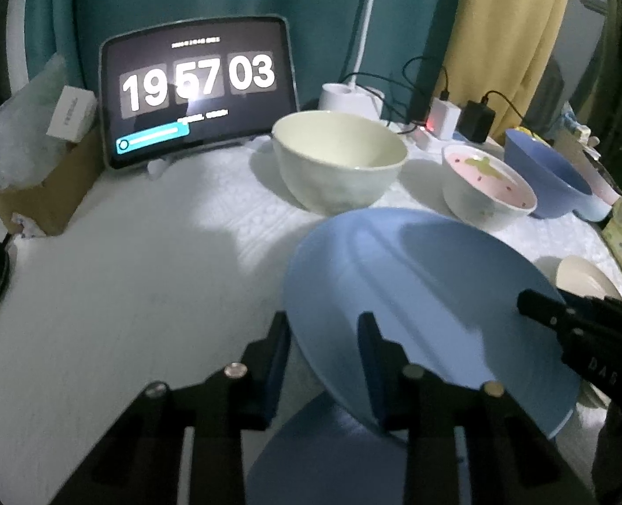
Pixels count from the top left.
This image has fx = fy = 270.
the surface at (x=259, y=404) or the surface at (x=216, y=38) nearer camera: the surface at (x=259, y=404)
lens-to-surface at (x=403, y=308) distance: 16.2 centimetres
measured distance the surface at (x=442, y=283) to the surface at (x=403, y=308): 4.2 centimetres
